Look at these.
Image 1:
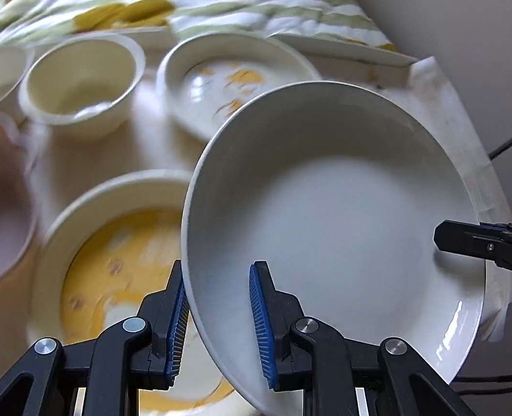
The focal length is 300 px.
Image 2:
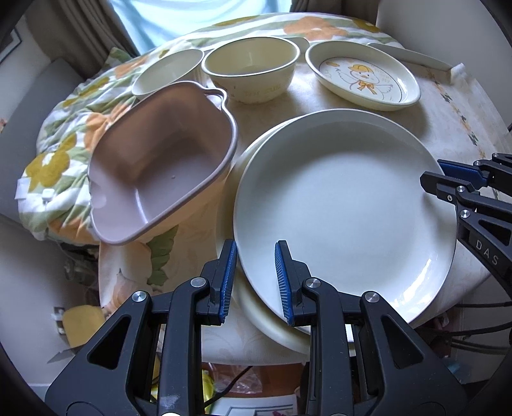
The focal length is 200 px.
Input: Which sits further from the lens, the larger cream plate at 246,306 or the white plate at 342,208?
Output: The white plate
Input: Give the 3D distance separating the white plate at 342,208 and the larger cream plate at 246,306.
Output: About 10.0 centimetres
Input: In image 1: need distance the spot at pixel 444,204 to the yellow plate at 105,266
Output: About 24.1 centimetres
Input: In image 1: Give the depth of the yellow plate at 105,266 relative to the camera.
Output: About 19.8 centimetres
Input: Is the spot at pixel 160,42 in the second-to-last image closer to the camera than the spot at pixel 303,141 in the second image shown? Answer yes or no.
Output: No
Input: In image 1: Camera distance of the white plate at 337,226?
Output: About 15.0 centimetres
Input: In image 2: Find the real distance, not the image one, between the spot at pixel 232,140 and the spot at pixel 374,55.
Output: About 30.6 centimetres
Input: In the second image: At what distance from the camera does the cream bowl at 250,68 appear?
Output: About 22.8 centimetres
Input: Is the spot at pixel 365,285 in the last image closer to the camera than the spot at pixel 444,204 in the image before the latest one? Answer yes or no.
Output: Yes
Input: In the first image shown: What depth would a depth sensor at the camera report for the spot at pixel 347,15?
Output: About 78.5 centimetres
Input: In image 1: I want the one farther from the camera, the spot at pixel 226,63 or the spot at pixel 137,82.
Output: The spot at pixel 226,63
